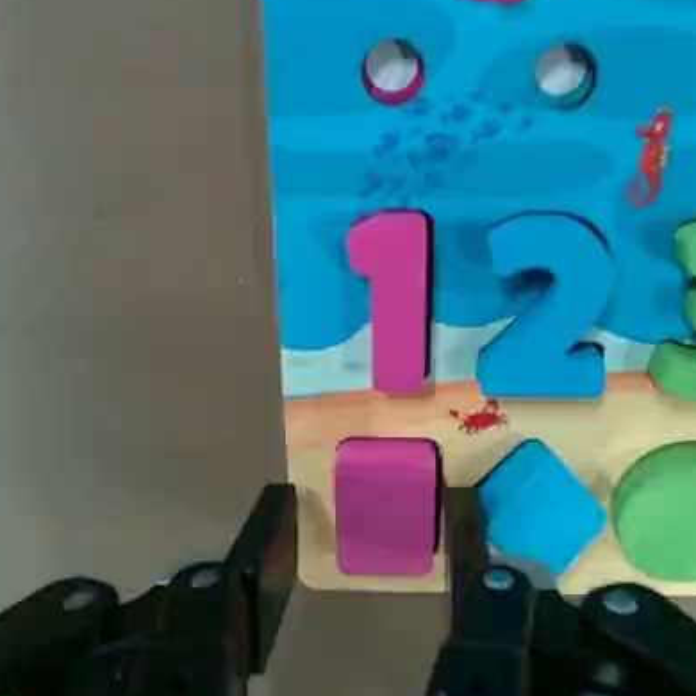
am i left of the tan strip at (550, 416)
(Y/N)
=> Y.
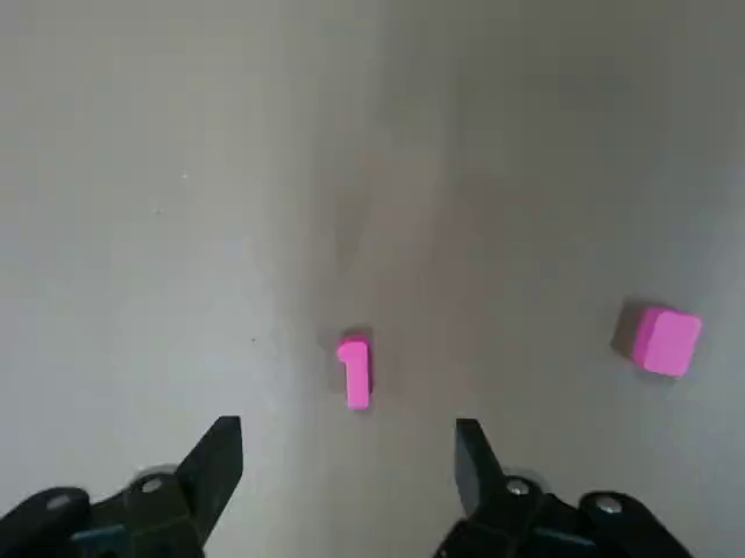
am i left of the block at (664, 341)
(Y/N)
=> Y.
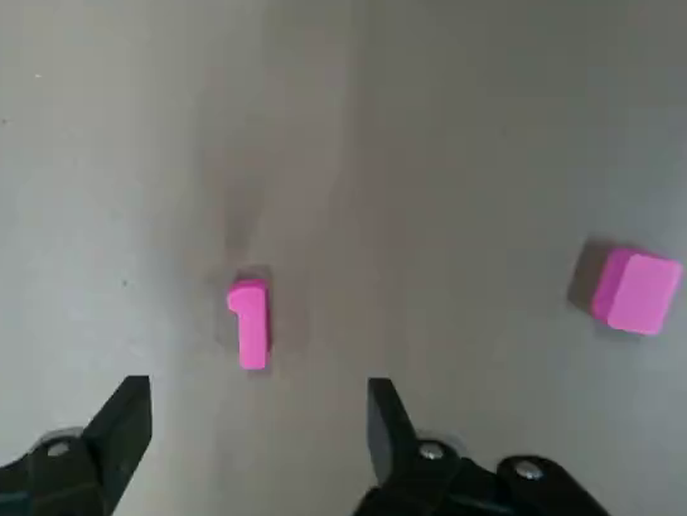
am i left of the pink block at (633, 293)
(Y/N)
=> Y.
